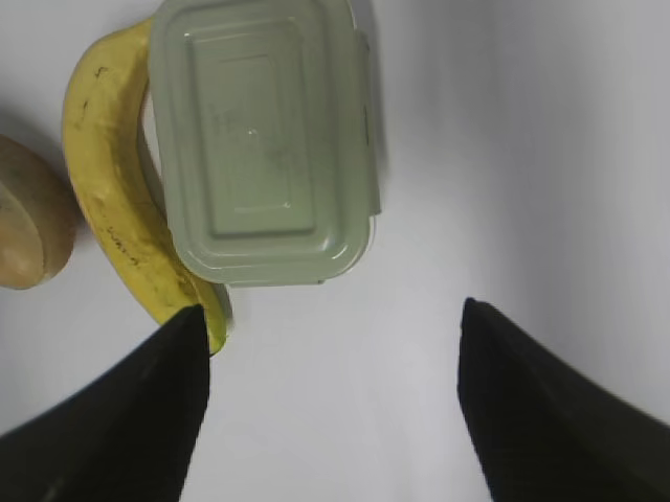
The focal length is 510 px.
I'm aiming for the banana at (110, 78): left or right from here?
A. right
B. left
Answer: B.
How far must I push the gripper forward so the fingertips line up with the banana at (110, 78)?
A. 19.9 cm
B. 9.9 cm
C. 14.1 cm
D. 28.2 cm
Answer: A.
